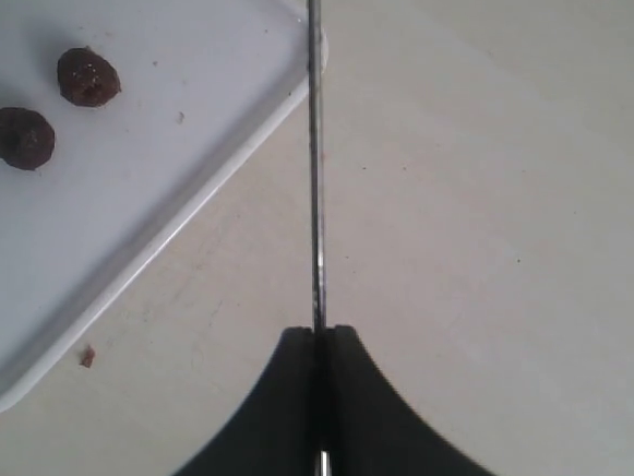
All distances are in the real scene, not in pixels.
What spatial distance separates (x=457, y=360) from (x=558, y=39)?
0.596 ft

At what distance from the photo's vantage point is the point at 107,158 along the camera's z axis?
0.27 meters

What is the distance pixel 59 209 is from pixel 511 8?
26.2cm

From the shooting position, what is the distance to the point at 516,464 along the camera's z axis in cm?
25.5

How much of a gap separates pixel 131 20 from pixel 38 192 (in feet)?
0.34

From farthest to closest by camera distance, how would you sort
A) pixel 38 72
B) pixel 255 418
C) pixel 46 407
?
pixel 38 72 → pixel 46 407 → pixel 255 418

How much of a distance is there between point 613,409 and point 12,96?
1.092ft

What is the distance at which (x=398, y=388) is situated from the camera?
25.9 cm

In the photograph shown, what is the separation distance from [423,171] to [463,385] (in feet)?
0.35

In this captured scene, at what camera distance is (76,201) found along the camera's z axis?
266mm

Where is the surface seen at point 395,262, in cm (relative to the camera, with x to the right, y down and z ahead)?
(3.9, 1.2, 26.9)

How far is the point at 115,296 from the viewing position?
252mm

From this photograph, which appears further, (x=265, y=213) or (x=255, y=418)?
(x=265, y=213)

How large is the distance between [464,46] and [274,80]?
0.10 meters

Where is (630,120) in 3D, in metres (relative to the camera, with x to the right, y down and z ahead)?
(0.166, -0.062, 0.287)

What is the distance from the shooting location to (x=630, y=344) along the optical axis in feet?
0.87

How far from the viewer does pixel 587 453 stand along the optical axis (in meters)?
0.26

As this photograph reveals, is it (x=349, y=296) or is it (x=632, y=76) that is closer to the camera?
(x=349, y=296)

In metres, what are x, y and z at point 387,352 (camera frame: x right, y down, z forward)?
(0.034, 0.055, 0.262)

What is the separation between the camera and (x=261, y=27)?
0.29 meters

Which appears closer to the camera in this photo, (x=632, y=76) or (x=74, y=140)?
(x=74, y=140)

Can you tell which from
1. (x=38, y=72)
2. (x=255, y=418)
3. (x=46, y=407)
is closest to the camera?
(x=255, y=418)

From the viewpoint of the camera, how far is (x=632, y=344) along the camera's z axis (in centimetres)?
26.6
